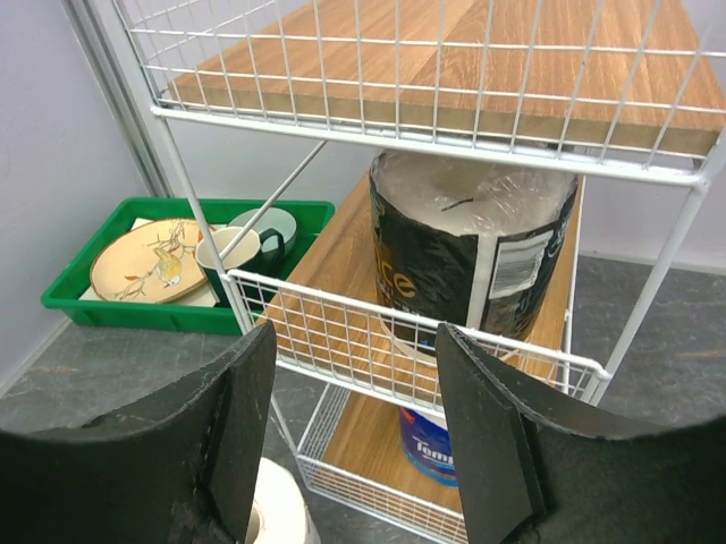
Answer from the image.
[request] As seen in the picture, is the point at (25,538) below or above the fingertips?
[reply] below
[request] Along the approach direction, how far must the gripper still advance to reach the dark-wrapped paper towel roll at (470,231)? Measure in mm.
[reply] 55
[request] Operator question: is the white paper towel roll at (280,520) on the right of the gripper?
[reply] nope
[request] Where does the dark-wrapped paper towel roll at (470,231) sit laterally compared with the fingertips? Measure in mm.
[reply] 49 to the right
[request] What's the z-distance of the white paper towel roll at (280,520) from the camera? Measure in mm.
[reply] 330
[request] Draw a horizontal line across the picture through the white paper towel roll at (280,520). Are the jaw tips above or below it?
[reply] above
